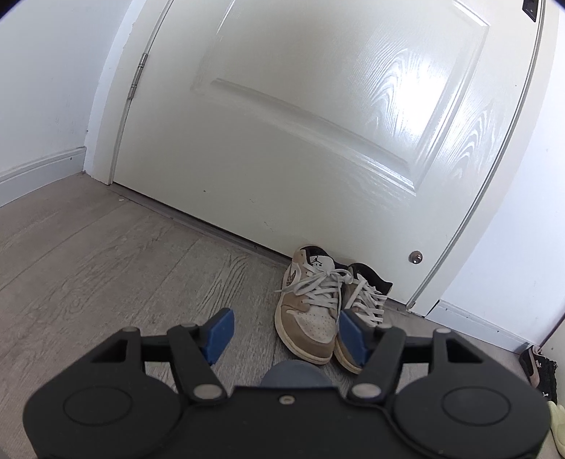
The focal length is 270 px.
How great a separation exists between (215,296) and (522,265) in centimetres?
78.8

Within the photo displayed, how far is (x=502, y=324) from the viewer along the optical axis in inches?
24.61

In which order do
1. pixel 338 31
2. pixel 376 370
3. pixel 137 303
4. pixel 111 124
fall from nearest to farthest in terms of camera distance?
pixel 376 370 → pixel 137 303 → pixel 338 31 → pixel 111 124

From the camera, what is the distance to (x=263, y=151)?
512 mm

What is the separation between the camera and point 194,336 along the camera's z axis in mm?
95

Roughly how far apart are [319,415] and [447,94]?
561 mm

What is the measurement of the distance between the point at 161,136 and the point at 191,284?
1.046 feet

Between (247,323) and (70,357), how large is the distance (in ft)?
0.854

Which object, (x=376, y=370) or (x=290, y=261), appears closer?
(x=376, y=370)

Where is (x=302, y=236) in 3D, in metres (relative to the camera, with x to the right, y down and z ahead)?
(0.042, 0.015, 0.572)

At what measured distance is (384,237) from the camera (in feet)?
1.822

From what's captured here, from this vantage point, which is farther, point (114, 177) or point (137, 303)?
point (114, 177)

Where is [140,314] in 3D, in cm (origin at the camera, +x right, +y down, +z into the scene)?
(-19.0, 11.1, 32.0)

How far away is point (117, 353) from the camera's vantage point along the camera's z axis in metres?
0.074

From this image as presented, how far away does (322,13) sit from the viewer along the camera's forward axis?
1.243 feet

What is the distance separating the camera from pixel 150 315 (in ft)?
1.073

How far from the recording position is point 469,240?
0.532 metres

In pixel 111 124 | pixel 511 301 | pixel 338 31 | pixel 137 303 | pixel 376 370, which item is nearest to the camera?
pixel 376 370

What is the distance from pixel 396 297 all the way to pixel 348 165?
34.2 centimetres

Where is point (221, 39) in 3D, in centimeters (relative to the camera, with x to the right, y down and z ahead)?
(-11.8, -36.7, 42.6)

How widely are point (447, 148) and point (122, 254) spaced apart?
2.061 feet

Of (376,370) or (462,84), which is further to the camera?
(462,84)

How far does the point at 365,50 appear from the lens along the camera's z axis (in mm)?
401
